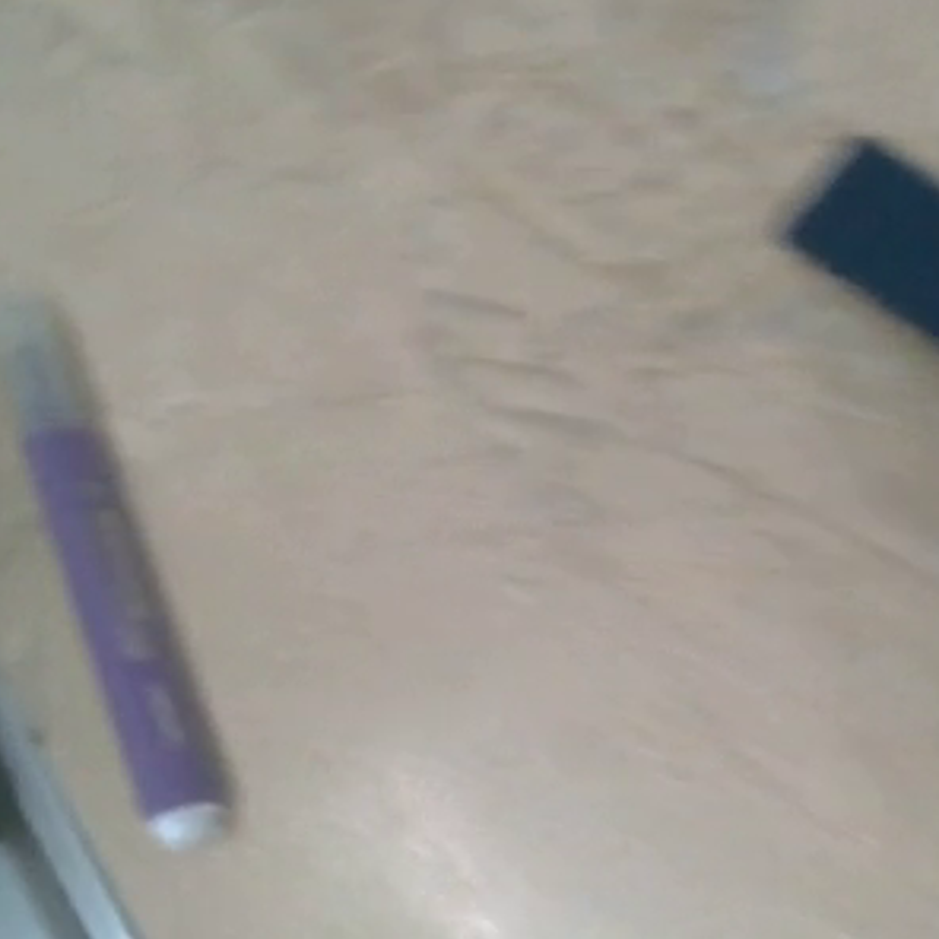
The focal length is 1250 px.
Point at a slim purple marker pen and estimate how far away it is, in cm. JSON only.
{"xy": [118, 594], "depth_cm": 26.8}
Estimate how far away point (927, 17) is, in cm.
23.9
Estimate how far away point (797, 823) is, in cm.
22.7
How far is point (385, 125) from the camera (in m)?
0.274
